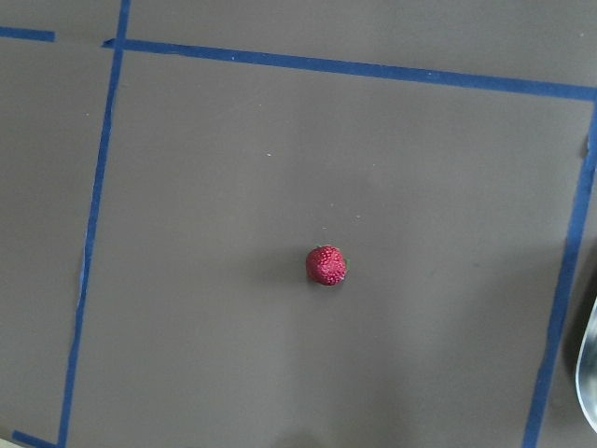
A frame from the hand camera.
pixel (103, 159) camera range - 0.395 m
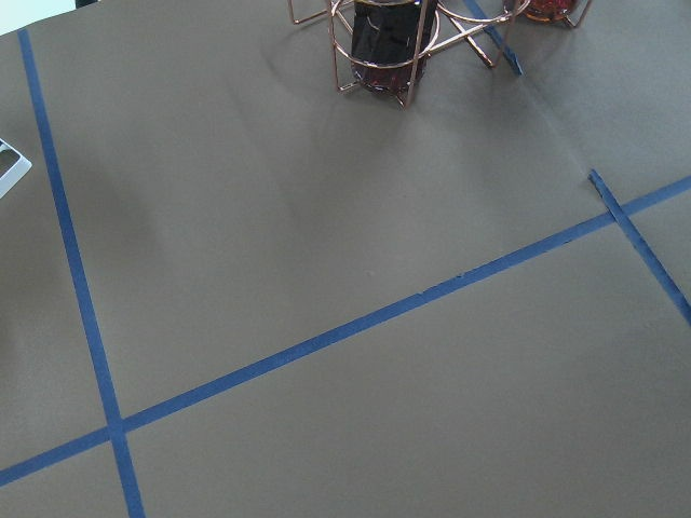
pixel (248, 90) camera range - 0.443 m
